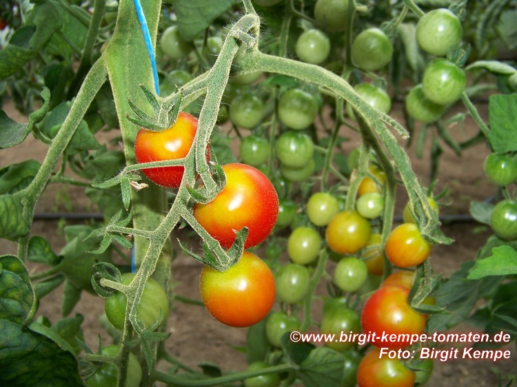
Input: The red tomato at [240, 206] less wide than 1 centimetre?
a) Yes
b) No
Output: b)
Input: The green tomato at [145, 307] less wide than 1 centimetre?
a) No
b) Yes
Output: a)
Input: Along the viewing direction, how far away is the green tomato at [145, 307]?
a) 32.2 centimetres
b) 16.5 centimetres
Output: a)
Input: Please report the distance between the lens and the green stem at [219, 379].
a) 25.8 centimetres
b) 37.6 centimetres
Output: b)
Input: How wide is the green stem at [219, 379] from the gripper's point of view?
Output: 0.4 centimetres.
